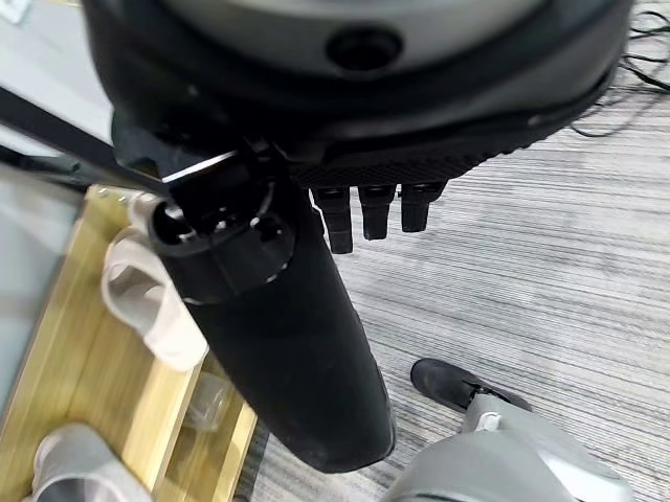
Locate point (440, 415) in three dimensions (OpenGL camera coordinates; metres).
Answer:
(0.187, -0.272, -0.555)

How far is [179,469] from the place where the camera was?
1.931ft

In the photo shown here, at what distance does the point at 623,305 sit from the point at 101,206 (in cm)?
83.5

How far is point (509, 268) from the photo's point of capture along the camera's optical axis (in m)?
0.57

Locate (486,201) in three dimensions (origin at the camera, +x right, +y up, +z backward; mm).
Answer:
(295, 116, -614)

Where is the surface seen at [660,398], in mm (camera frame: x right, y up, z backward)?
(483, -205, -459)

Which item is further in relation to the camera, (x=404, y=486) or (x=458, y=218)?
(x=458, y=218)

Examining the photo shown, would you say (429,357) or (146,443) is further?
(429,357)

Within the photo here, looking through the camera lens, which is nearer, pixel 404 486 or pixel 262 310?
pixel 262 310

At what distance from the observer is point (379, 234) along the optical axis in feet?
0.61

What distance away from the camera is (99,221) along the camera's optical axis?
19.21 inches

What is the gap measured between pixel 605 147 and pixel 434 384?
1.694 feet

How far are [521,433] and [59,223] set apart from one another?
24.96 inches

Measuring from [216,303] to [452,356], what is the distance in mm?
583

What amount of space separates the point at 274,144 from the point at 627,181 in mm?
711

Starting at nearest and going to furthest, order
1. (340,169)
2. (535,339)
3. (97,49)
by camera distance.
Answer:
1. (97,49)
2. (340,169)
3. (535,339)

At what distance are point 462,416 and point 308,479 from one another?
0.32m

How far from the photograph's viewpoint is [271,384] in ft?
0.25

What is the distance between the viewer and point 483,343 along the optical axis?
560 millimetres

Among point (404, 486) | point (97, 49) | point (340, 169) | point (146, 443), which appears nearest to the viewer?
point (97, 49)

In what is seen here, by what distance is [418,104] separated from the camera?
0.153ft

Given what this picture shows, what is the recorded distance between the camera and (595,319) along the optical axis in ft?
1.69

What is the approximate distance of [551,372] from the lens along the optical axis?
517 millimetres
